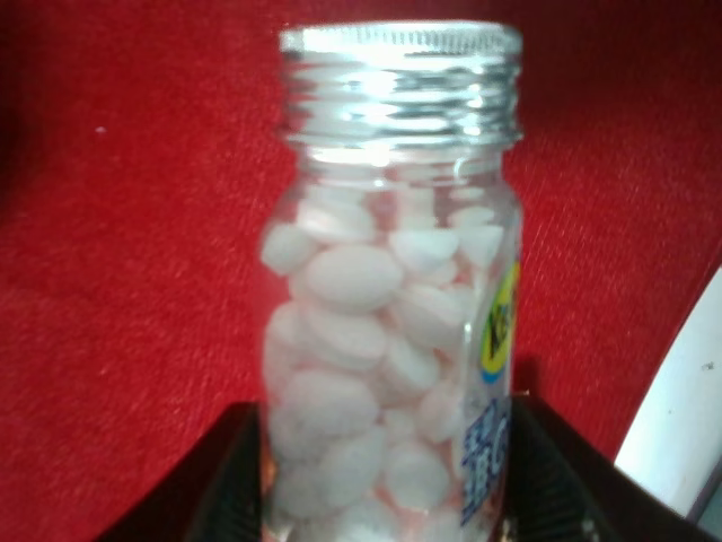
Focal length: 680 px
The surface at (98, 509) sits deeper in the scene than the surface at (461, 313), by 6.7 inches.
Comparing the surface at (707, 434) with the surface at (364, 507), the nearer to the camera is the surface at (364, 507).
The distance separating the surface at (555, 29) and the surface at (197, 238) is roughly 5.2 inches.
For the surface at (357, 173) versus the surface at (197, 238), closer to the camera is the surface at (357, 173).
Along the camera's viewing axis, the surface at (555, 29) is 8.5 inches out.
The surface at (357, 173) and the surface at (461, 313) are 0.9 inches apart.
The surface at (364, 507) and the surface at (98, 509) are 7.9 inches apart.
